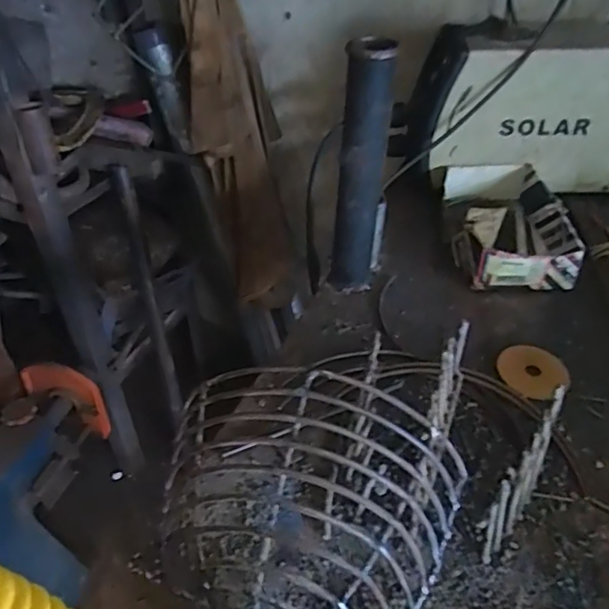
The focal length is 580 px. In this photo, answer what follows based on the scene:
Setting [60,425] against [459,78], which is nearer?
[459,78]

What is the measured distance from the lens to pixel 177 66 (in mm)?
1137

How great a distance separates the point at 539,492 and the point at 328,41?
3.341 ft

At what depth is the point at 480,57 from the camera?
816 mm

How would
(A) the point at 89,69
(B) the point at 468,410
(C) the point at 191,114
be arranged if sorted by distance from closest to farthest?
1. (B) the point at 468,410
2. (C) the point at 191,114
3. (A) the point at 89,69

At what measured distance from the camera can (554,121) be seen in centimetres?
86.6

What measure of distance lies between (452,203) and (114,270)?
3.038 feet

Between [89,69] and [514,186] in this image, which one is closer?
[514,186]

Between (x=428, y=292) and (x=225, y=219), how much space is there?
2.022ft

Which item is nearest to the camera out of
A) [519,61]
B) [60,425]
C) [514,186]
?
[519,61]

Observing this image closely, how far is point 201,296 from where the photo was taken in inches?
67.98

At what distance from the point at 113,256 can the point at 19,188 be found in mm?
438

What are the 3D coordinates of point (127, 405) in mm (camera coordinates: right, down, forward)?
(-456, 261, 1506)

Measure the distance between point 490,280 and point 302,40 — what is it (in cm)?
75.9

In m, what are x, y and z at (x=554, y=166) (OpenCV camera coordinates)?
(0.390, -0.215, 0.910)

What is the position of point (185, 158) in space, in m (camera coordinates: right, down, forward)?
(-0.262, -0.323, 1.291)

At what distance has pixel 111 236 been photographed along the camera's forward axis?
57.55 inches

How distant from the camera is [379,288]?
2.489 ft

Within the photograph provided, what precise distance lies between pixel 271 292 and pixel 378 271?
2.001 ft

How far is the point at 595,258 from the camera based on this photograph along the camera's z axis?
2.597 feet

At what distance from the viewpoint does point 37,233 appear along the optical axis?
113.8cm

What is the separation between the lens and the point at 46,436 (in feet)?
3.968

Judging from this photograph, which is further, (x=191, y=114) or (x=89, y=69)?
(x=89, y=69)
